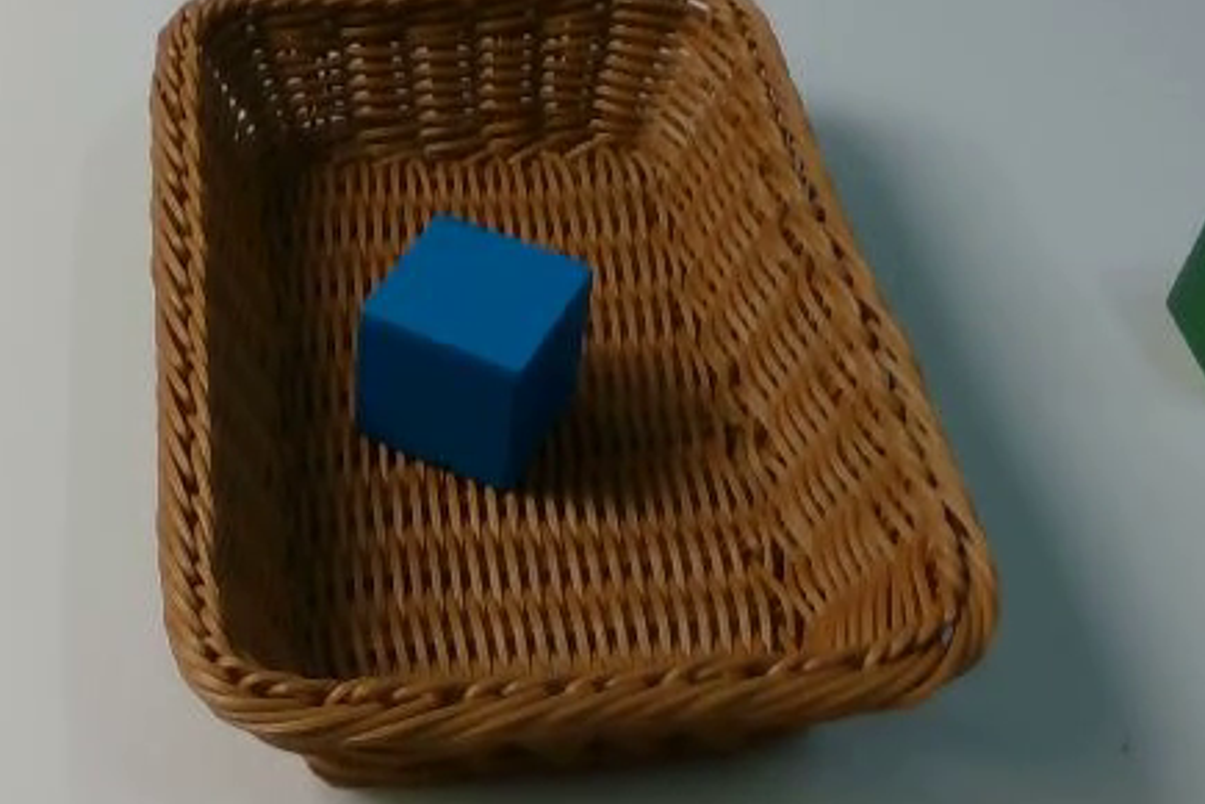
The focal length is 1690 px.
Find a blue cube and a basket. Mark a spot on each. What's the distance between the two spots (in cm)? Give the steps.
Blue cube: at (475, 347), depth: about 46.6 cm
Basket: at (846, 433), depth: about 46.5 cm
Gap in the image plane: about 10.4 cm
Depth gap = 46.6 - 46.5 = 0.1 cm
Distance = sqrt(gap in the image plane^2 + depth gap^2) = sqrt(10.4^2 + 0.1^2) = 10.4 cm
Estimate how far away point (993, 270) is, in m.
0.58
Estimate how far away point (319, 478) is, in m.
0.51
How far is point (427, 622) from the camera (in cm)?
47.7
